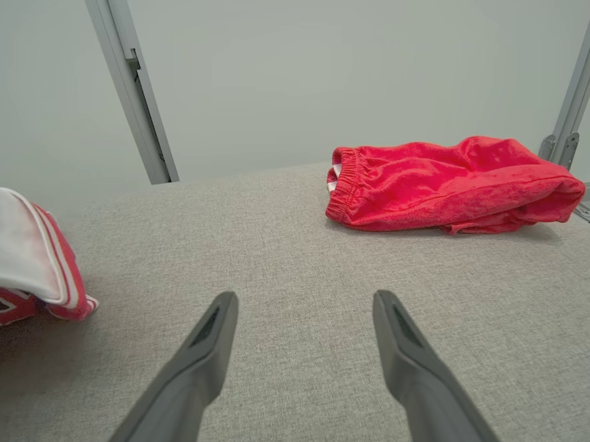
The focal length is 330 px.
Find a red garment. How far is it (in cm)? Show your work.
Position in the image: (475, 187)
Opposite edges: (330, 187), (583, 183)
Apparent span = sqrt((583 - 330)**2 + (187 - 183)**2) = 253 px
Physical span ~ 18.9 cm
Distance = focal length * physical span / apparent span = 330 * 18.9 / 253 = 24.7 cm
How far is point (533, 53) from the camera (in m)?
0.72
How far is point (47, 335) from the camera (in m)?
0.21
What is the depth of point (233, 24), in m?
0.60
